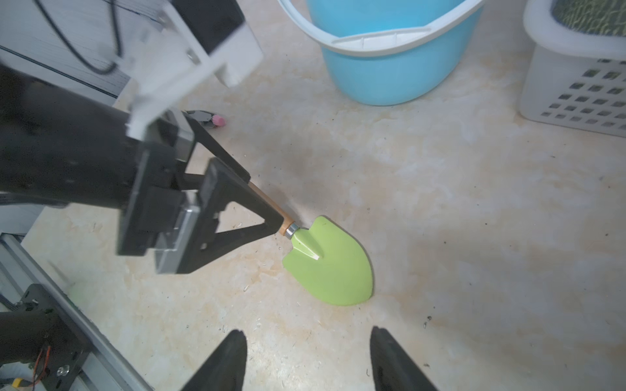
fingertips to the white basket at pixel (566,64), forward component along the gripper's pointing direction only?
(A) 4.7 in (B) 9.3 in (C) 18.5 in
A
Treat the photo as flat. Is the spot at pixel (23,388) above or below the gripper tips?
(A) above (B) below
B
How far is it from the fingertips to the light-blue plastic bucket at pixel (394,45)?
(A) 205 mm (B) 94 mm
A
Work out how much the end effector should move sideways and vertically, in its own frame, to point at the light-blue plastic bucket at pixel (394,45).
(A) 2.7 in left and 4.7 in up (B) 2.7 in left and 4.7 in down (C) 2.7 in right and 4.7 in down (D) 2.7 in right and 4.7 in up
D
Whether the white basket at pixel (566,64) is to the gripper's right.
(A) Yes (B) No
A
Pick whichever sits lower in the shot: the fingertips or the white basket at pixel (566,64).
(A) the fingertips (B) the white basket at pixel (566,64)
A
